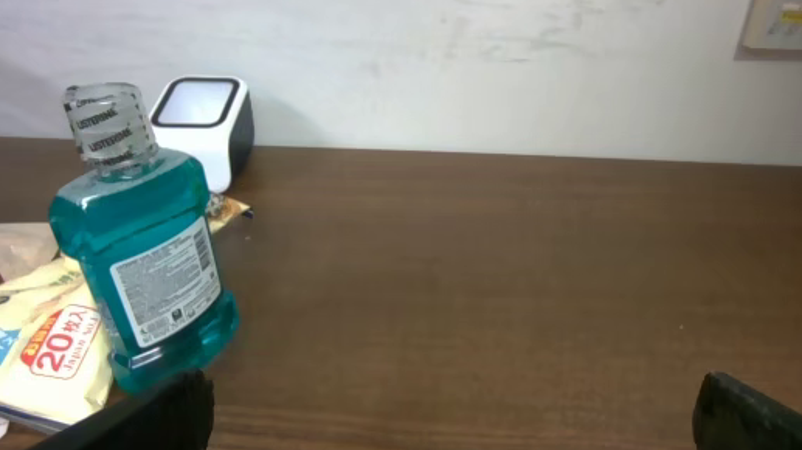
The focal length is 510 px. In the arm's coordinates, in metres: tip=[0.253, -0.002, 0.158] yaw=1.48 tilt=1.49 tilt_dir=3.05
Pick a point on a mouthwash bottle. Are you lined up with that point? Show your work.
Mouthwash bottle: at (126, 213)
Where the gripper would land if it went straight down: below the image
Offset right in the image ≈ -0.159 m
Offset up in the image ≈ 0.149 m
Image right, in the arm's axes = (cos(yaw), sin(yaw)) = (cos(1.48), sin(1.48)) = (0.091, 0.996)
Image up, in the arm's axes = (-sin(yaw), cos(yaw)) = (-0.996, 0.091)
Move = offset right × image right + offset up × image up = -0.159 × (0.091, 0.996) + 0.149 × (-0.996, 0.091) = (-0.163, -0.145) m
New position = tip + move = (0.253, -0.002) + (-0.163, -0.145) = (0.090, -0.147) m
Distance to move = √((-0.163)² + (-0.145)²) = 0.218 m
Lined up (within 0.02 m)? 0.218 ≥ 0.02, so no
